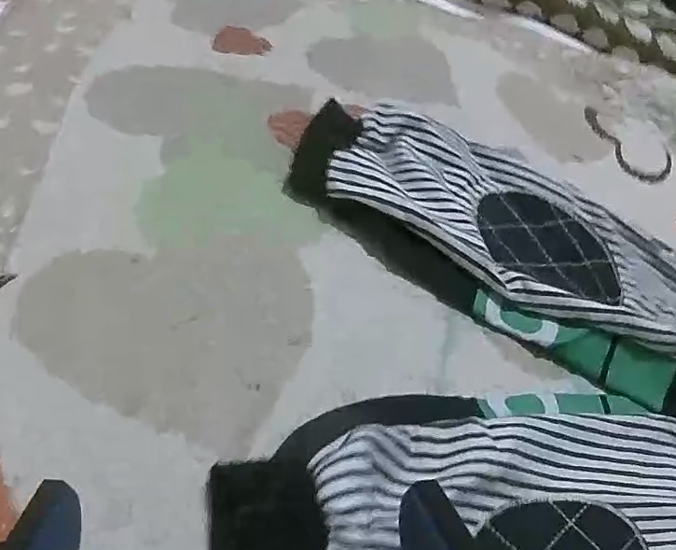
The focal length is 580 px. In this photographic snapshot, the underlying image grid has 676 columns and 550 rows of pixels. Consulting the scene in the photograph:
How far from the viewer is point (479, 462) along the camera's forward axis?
21.6 cm

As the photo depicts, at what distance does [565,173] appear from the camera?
1.375ft

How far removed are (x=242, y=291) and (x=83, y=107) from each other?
0.537 feet

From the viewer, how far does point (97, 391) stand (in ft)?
0.65

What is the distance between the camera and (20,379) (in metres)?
0.19

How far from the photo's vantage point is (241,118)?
34.3 cm

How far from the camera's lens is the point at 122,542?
165 mm

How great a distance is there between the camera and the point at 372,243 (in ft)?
0.97

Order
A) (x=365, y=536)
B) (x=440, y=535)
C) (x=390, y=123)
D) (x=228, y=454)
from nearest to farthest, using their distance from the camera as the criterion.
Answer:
(x=440, y=535) < (x=365, y=536) < (x=228, y=454) < (x=390, y=123)

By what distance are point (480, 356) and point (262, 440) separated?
4.57 inches

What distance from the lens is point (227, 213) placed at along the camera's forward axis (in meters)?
0.28

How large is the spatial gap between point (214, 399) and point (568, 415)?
0.16 m

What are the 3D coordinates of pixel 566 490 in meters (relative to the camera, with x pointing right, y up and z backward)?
(0.104, -0.091, -0.227)

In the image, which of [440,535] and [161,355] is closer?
[440,535]

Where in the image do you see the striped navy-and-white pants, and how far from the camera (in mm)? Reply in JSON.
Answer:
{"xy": [572, 504], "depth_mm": 223}

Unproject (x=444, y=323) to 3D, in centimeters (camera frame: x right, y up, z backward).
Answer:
(5.2, -2.3, -27.4)

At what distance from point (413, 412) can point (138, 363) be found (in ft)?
0.36

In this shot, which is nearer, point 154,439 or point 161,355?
point 154,439
